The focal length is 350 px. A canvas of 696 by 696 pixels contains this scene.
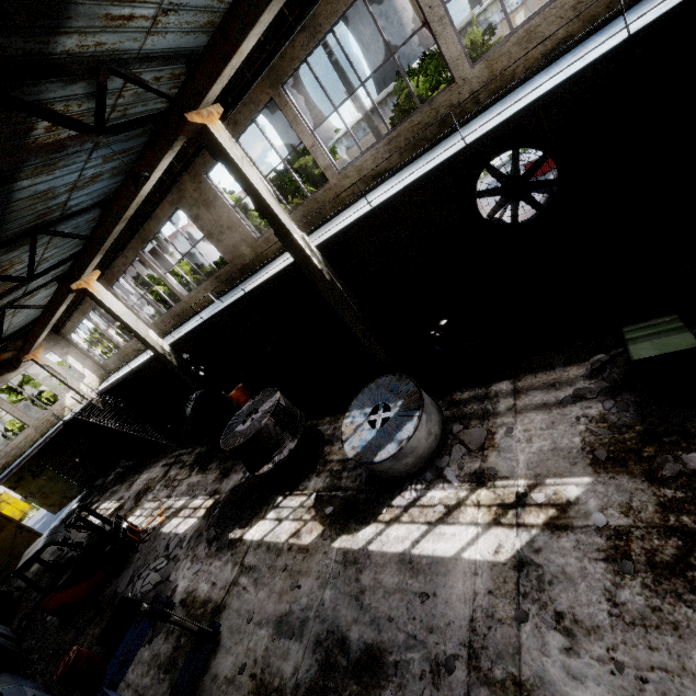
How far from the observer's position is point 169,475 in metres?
15.2

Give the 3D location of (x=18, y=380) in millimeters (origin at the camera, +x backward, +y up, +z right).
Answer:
(-38720, -3606, -36286)

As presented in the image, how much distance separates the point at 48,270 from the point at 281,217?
28.2 feet

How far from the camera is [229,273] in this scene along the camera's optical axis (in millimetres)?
14462

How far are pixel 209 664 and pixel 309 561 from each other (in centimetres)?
257

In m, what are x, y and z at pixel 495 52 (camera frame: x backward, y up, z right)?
(-7.58, 6.40, 3.21)

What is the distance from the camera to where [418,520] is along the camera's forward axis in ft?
20.3

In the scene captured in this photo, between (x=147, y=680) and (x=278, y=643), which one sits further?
(x=147, y=680)

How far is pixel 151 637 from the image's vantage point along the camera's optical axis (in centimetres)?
822

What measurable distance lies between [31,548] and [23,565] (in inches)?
28.1

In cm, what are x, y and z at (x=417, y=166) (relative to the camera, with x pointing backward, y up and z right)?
(-861, 447, 171)

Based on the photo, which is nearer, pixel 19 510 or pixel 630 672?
pixel 630 672

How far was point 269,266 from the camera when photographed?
1272cm

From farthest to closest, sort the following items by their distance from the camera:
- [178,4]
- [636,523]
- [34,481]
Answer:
[34,481]
[178,4]
[636,523]

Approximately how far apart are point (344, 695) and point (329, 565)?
193 centimetres

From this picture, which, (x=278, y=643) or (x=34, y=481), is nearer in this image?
(x=278, y=643)

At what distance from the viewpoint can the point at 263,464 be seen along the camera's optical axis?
9.03 metres

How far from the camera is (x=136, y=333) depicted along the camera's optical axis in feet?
46.0

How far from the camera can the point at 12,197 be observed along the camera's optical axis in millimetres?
9146

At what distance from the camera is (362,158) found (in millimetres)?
9880

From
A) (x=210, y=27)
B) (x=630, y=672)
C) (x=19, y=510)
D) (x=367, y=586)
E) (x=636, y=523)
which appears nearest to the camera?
(x=630, y=672)

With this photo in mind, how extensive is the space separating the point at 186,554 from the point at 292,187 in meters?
24.3

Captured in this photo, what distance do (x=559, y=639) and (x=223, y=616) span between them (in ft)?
21.2
